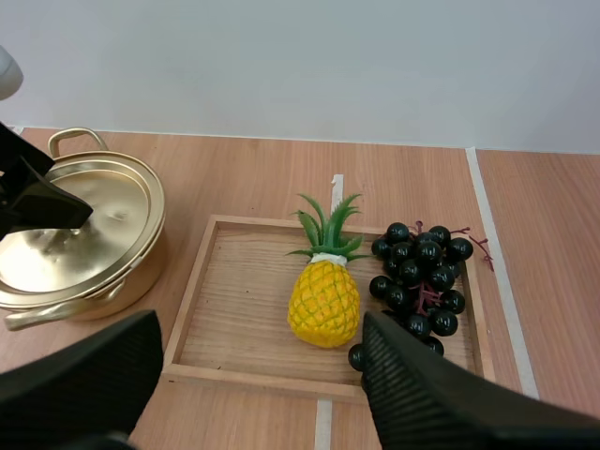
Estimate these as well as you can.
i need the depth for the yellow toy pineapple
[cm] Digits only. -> 27.0
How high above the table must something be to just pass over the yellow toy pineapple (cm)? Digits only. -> 6.7
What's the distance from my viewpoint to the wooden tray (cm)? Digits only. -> 32.0
